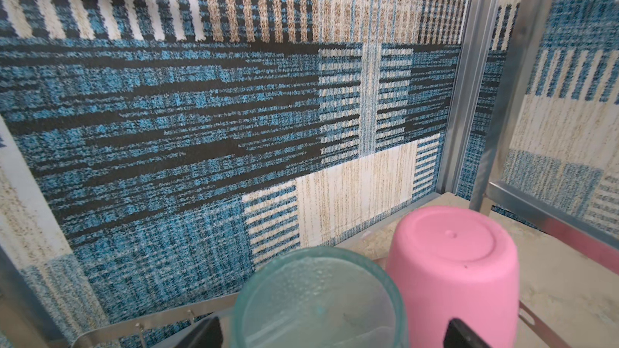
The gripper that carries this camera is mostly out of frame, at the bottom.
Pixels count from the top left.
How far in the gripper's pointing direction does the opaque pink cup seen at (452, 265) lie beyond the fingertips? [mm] Approximately 27 mm
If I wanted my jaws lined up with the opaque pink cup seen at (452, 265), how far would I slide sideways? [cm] Right: 5.7 cm
